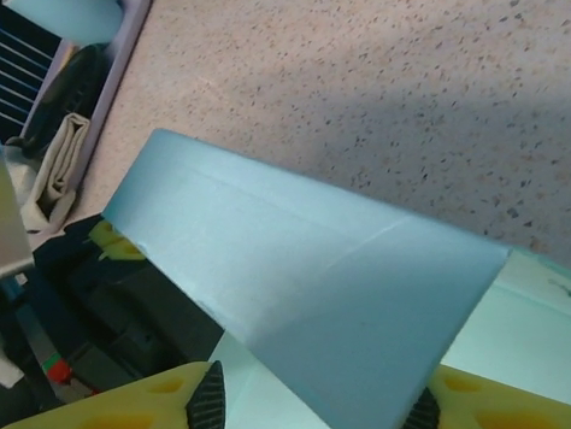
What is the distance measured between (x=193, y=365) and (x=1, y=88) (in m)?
0.726

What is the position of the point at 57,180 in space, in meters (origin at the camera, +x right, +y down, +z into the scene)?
(-0.212, -0.032, 0.444)

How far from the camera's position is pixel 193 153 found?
0.153 metres

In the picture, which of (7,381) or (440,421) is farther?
(7,381)

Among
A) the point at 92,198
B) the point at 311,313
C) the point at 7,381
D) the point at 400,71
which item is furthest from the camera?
the point at 92,198

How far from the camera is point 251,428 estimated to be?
231 millimetres

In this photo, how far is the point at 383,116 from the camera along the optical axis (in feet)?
0.804

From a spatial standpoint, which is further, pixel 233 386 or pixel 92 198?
pixel 92 198

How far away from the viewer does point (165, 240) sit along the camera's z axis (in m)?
0.142

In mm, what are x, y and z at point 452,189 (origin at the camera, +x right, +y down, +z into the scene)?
(73, -11, 204)

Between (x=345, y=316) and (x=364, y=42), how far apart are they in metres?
0.226

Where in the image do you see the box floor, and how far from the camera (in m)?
(554,339), 0.158 m

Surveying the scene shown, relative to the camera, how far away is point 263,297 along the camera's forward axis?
103mm

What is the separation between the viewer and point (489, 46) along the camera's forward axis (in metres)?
0.216

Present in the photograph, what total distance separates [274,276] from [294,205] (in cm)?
1.7

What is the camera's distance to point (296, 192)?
0.362 feet

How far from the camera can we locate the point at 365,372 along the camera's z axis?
7.9cm

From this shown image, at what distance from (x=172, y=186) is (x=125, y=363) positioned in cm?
6.6
